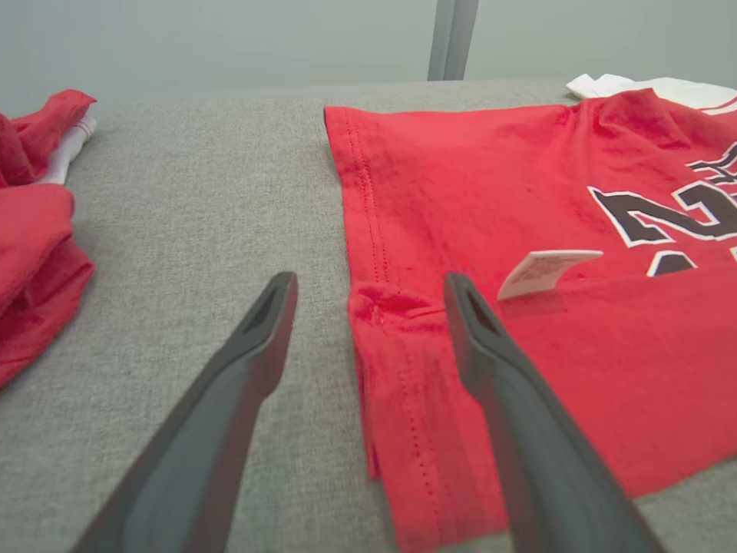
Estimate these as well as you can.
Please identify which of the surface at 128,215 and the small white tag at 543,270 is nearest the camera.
the small white tag at 543,270
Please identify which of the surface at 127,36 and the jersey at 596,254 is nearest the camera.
the jersey at 596,254
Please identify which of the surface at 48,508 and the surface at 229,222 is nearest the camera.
the surface at 48,508
